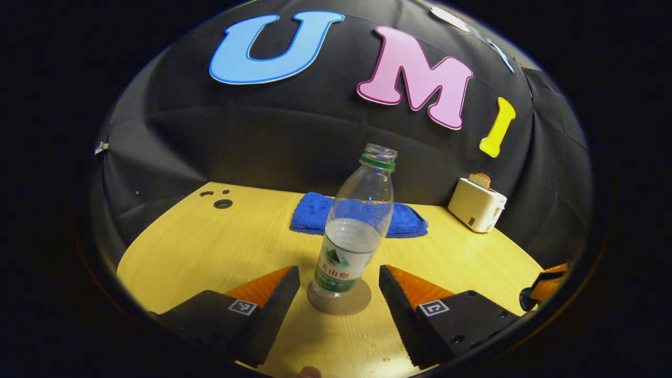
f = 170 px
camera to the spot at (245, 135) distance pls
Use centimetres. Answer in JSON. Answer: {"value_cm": 39.0}
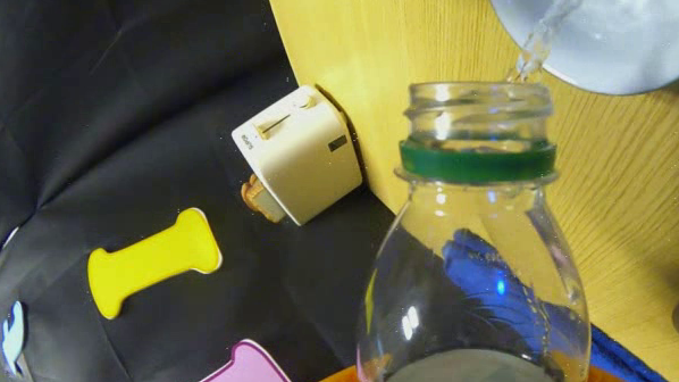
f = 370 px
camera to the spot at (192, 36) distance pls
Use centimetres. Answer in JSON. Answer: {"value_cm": 56.8}
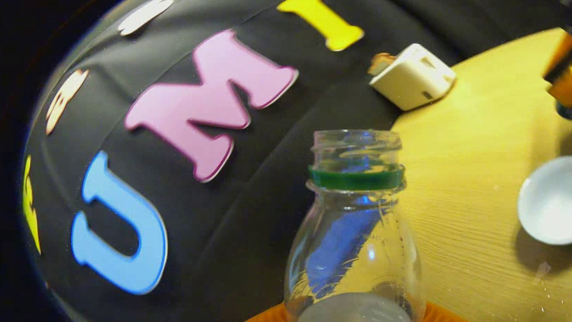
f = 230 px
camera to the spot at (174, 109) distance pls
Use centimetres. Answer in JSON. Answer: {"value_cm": 43.8}
